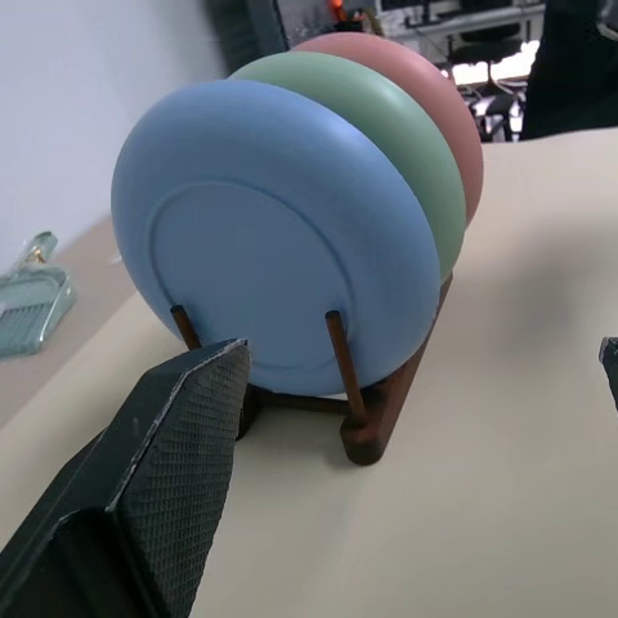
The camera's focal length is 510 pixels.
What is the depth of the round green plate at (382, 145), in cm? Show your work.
Real span ≈ 13.4 cm
Edge pixels: (287, 54), (464, 224)
Span in pixels = sqrt((464 - 287)^2 + (224 - 54)^2) = 245 px
Distance from the camera = focal length * real span / span in pixels = 510 * 13.4 / 245 = 27.9 cm
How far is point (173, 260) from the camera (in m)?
0.260
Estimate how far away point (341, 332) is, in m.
0.246
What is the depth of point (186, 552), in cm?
7.0
